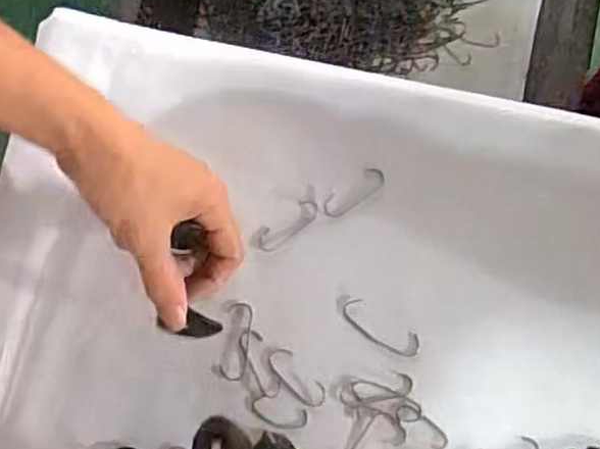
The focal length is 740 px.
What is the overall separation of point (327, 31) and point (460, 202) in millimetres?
257

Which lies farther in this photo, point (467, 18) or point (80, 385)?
point (467, 18)

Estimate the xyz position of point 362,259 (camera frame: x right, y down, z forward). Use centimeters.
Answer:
(3.8, 2.1, 44.9)

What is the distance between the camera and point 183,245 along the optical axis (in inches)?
15.61

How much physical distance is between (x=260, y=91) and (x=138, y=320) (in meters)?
0.16

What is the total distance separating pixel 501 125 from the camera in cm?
46.1

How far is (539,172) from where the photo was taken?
17.87 inches

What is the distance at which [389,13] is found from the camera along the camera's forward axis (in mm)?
652

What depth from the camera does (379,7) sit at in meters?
0.65

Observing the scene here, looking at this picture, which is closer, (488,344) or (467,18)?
(488,344)

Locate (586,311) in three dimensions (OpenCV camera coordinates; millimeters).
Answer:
(169, 52, 442)

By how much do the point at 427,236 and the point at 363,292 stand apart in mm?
52

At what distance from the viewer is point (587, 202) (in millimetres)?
451

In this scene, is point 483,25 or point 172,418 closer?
point 172,418

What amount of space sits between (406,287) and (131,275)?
0.17 m

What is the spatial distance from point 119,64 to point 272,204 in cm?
13.6

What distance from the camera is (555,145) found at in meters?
0.46

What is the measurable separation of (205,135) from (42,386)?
0.585 ft

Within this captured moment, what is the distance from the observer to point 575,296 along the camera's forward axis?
1.455 feet

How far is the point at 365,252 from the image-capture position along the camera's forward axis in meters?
0.45

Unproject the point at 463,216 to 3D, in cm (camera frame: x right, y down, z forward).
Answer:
(9.9, -0.5, 45.2)
